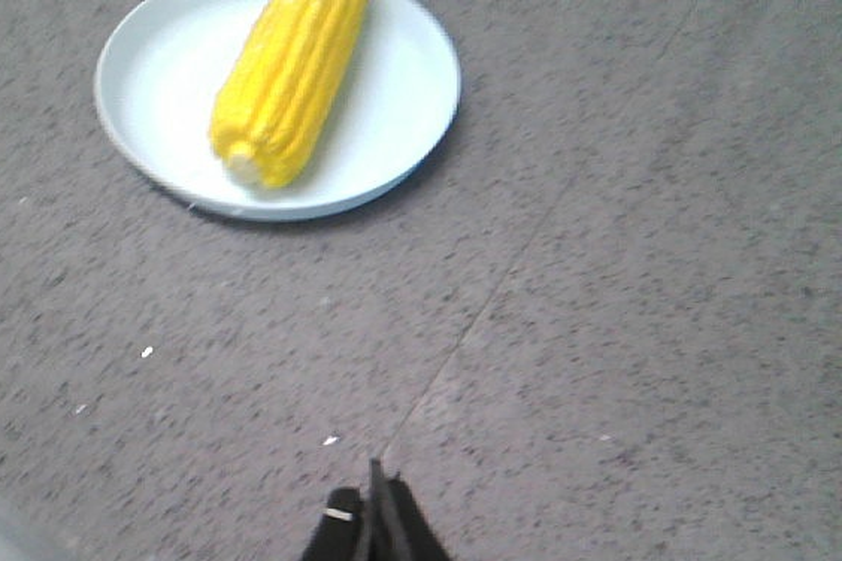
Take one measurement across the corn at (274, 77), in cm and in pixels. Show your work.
True size ≈ 5.0 cm
Edge pixels: (236, 61), (334, 103)
Size in pixels = √((334 − 236)² + (103 − 61)²) = 107 px
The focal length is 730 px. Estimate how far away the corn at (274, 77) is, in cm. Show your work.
Distance from the camera = focal length × true size / size in pixels = 730 × 5.0 / 107 = 34.1 cm
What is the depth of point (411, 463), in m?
0.295
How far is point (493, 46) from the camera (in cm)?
43.3
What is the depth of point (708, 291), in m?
0.347
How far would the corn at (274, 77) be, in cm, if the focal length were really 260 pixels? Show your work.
Distance from the camera = focal length × true size / size in pixels = 260 × 5.0 / 107 = 12.1 cm
